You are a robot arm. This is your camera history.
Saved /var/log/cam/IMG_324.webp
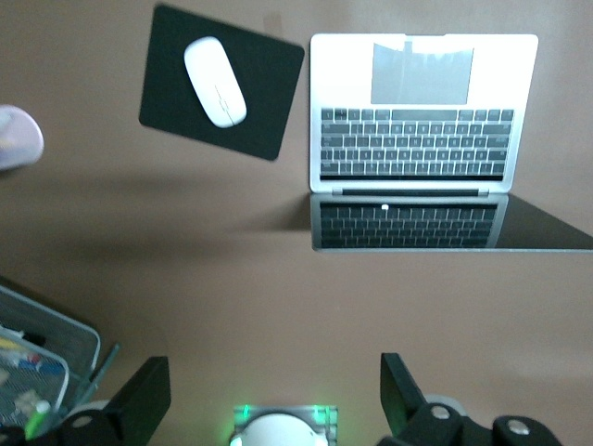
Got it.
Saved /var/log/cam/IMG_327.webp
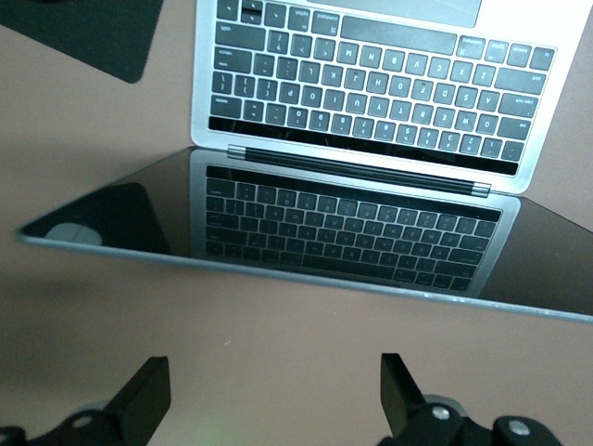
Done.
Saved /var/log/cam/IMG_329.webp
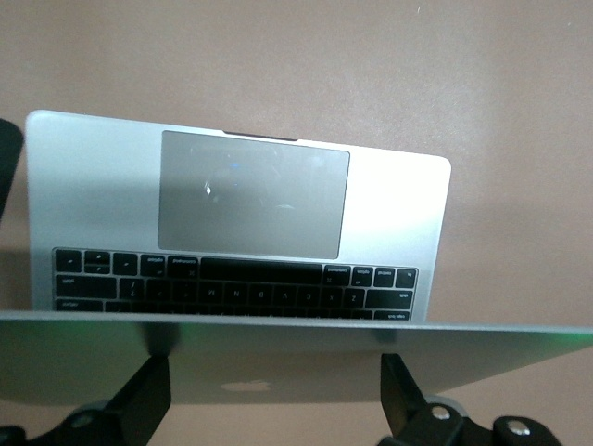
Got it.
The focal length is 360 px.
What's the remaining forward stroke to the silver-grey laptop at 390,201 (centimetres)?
12.4 cm along the approach axis.

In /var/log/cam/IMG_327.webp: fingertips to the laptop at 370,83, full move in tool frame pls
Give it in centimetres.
Approximately 6.9 cm to the right, 16.7 cm up and 14.5 cm forward.

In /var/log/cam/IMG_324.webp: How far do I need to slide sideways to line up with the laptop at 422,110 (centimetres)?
My estimate is 18.3 cm to the right.

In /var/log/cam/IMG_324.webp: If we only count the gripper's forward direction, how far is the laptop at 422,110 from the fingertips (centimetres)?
35.6 cm ahead.

